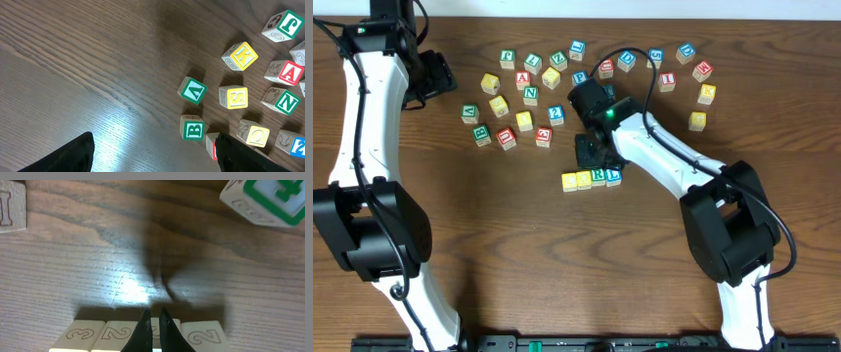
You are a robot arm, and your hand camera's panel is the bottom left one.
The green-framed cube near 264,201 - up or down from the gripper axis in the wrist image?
up
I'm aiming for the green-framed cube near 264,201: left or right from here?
right
